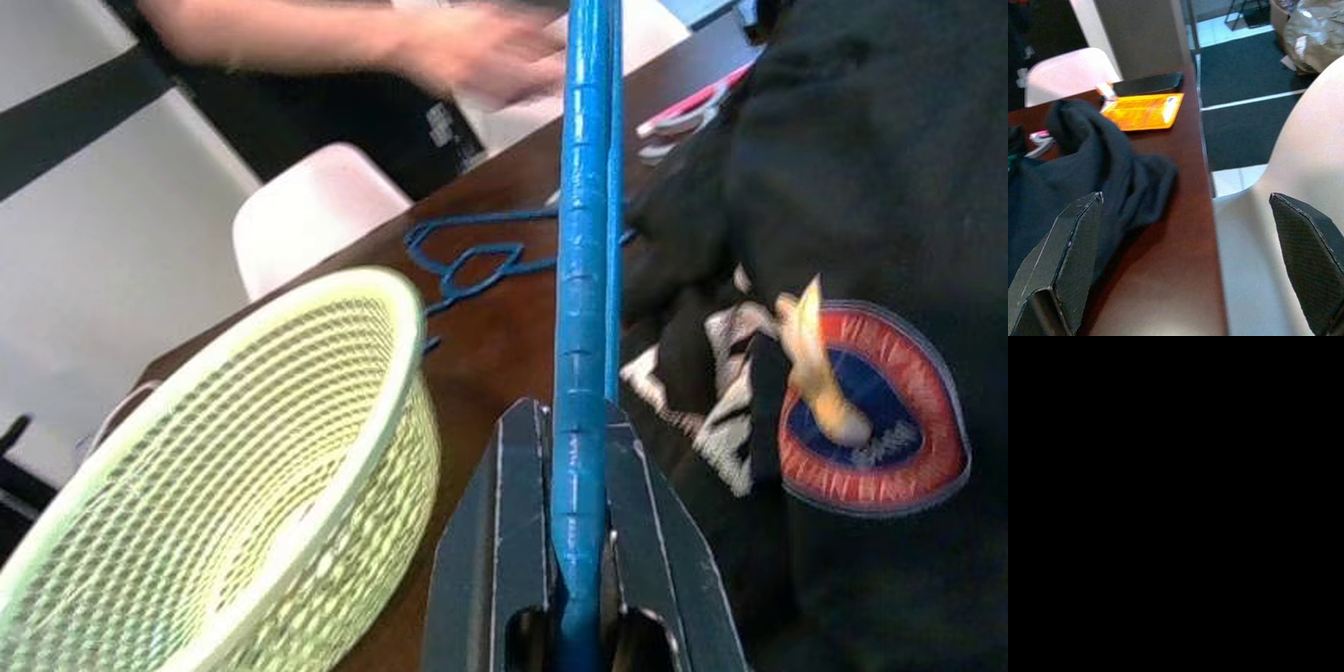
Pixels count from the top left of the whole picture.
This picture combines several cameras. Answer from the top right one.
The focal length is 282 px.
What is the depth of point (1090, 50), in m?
0.85
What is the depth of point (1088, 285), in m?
0.09
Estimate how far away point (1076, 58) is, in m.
0.84
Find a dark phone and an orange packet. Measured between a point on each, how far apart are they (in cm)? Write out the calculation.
Dark phone: at (1150, 83), depth ≈ 58.0 cm
Orange packet: at (1142, 110), depth ≈ 49.3 cm
Gap in the image plane ≈ 7.2 cm
Depth gap = 58.0 - 49.3 = 8.7 cm
Distance = √(gap in the image plane² + depth gap²) = √(7.2² + 8.7²) = 11.3 cm
